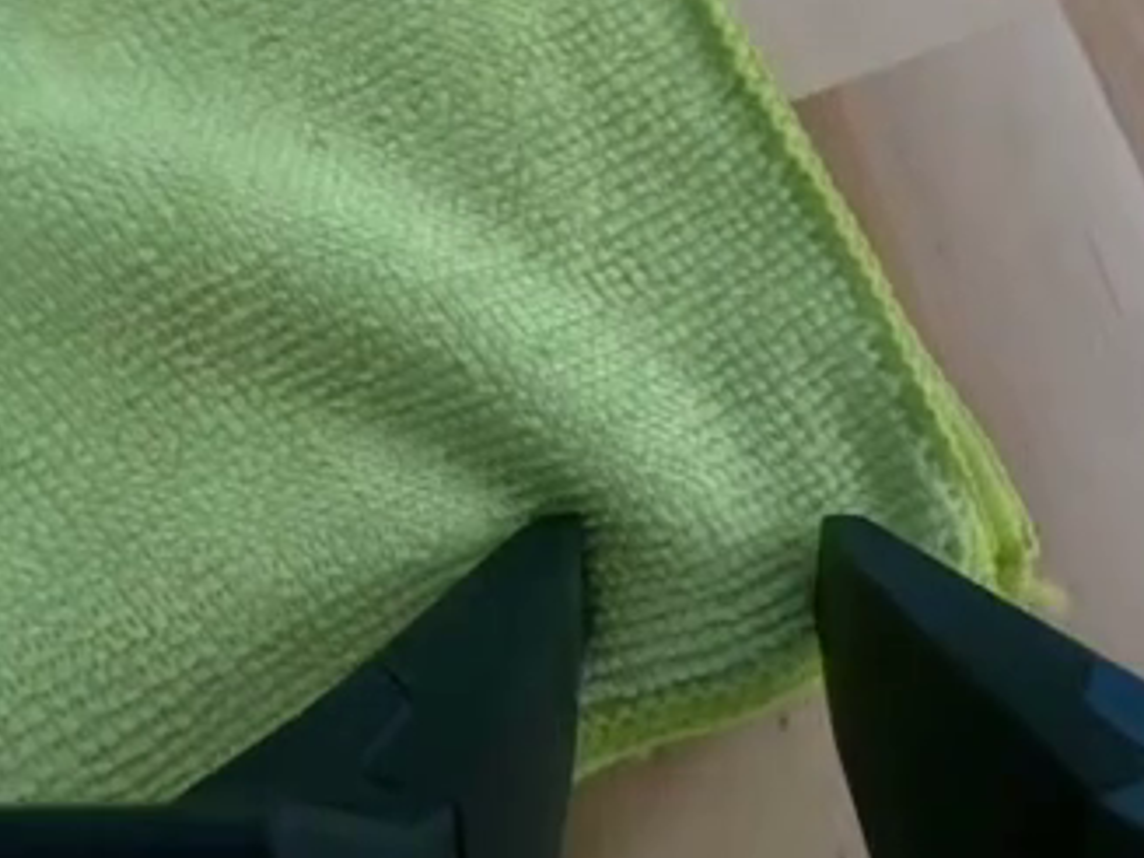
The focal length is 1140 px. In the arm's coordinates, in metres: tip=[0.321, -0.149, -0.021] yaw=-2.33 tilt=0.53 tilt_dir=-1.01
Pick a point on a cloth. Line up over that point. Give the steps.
Cloth: pixel (683, 562)
Where the gripper would land: (702, 567)
Offset right in the image: about -0.003 m
Offset up in the image: about 0.000 m
Image right, in the arm's axes = (cos(yaw), sin(yaw)) = (cos(-2.33), sin(-2.33)) = (-0.688, -0.725)
Image up, in the arm's axes = (-sin(yaw), cos(yaw)) = (0.725, -0.688)
Move = offset right * image right + offset up * image up = -0.003 * (-0.688, -0.725) + 0.000 * (0.725, -0.688) = (0.002, 0.002) m
Goal = tip + move = (0.321, -0.149) + (0.002, 0.002) = (0.323, -0.147) m
Distance to move = sqrt(0.002^2 + 0.002^2) = 0.003 m
Lined up to begin with (within 0.02 m)? 0.003 < 0.02, so yes
